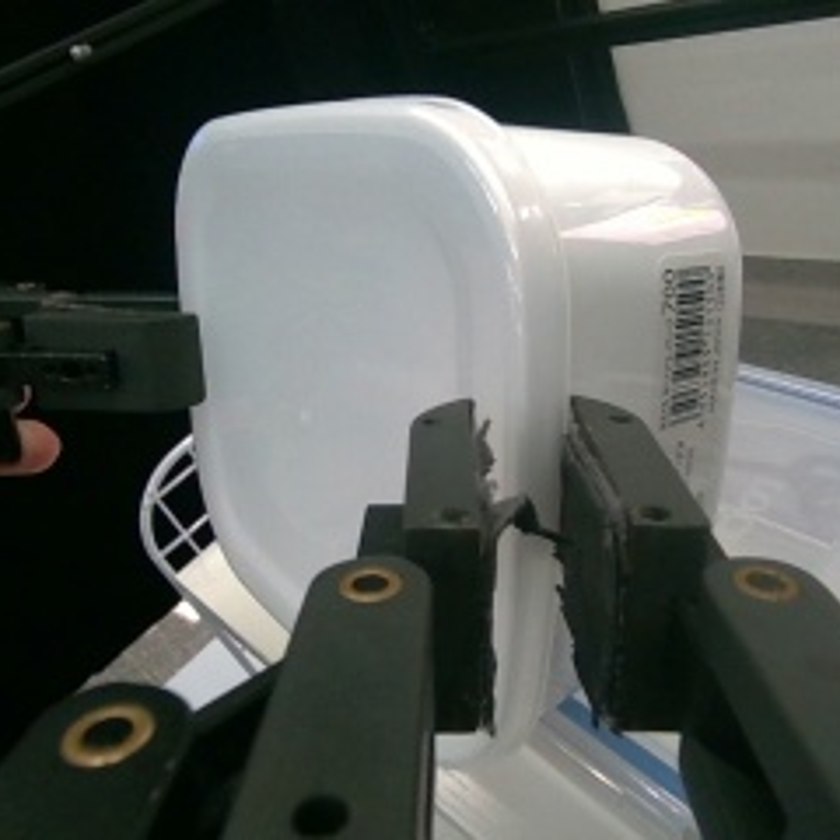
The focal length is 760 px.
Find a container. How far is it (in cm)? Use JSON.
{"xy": [435, 257], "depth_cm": 12.3}
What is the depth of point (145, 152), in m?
1.104
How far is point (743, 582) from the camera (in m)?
0.072
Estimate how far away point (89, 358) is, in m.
0.181
